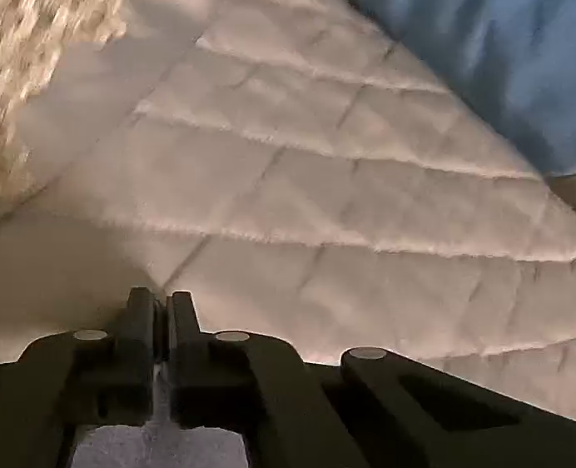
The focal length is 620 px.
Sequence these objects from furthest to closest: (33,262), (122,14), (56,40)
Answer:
(122,14), (56,40), (33,262)

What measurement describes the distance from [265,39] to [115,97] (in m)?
0.085

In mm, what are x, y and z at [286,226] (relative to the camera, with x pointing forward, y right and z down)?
(219, 0, -2)

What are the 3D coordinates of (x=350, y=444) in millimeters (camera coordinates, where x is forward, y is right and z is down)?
(77, 9, 27)

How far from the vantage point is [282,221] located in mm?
220

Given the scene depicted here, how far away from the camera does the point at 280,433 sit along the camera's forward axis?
0.255 ft

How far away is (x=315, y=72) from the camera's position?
267mm

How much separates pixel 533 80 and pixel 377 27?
8.4 centimetres

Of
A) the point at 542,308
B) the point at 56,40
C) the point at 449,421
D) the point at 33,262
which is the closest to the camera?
the point at 449,421

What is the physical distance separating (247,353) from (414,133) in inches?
7.82

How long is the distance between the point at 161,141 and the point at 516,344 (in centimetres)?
17.3

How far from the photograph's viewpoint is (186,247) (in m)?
0.192

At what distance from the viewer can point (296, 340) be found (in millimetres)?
200

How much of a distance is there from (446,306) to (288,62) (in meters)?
0.122

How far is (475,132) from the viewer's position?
12.09 inches

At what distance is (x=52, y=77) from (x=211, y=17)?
0.279 feet

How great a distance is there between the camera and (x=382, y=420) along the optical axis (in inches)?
3.38

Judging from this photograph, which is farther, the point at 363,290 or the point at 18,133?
the point at 363,290

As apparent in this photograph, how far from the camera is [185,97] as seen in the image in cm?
22.1

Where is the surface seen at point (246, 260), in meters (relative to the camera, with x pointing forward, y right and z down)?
(0.203, -0.013, 0.009)

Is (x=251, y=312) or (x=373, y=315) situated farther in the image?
(x=373, y=315)

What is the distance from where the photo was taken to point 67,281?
0.533 feet

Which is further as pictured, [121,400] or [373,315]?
[373,315]
